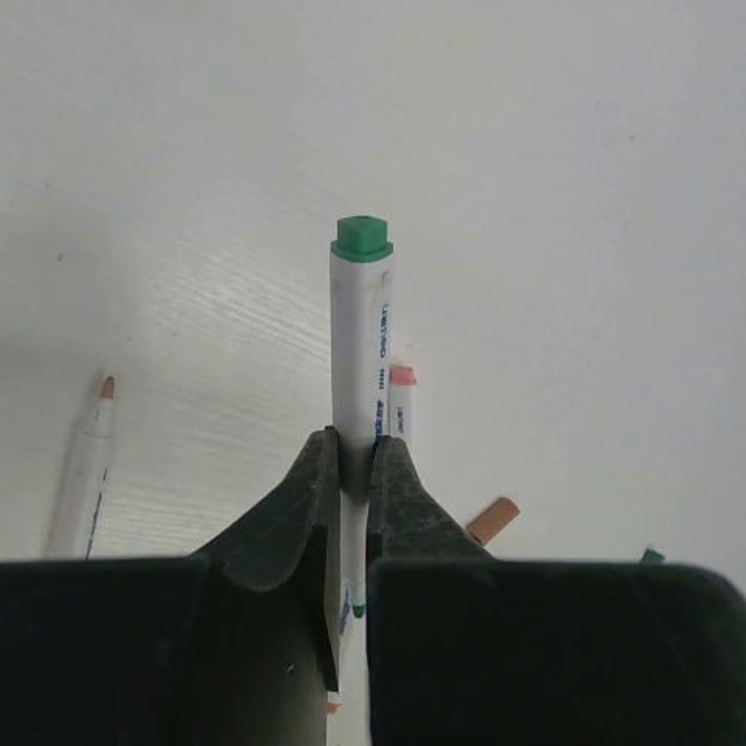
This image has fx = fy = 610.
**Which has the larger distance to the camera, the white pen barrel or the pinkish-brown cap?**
the pinkish-brown cap

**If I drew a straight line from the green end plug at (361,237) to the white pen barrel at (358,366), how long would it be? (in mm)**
around 27 mm

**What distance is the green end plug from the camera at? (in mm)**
around 119 mm

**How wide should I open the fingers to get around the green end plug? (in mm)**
around 11 mm

